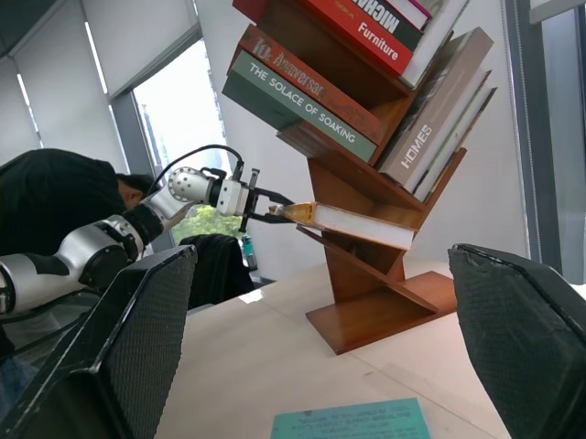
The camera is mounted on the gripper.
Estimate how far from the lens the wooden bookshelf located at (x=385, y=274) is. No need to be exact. around 53 cm
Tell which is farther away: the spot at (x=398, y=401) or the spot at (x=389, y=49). the spot at (x=389, y=49)
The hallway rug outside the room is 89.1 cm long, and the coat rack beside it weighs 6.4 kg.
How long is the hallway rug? 89.1 cm
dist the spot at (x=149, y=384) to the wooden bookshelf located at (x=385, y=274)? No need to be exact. around 49 cm
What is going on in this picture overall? A robot arm is gripping a book at a tree-like wooden bookshelf that stands on a pale tabletop and appears tilted in the view. Black gripper fingers frame the bottom of the image, and another book lies on the table between them. A person in dark clothing is bent over at the left, near a bright window.
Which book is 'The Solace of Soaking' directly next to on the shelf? It is next to a reddish-brown book whose spine reads 'Anderson'.
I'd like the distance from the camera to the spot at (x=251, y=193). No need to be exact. around 53 cm
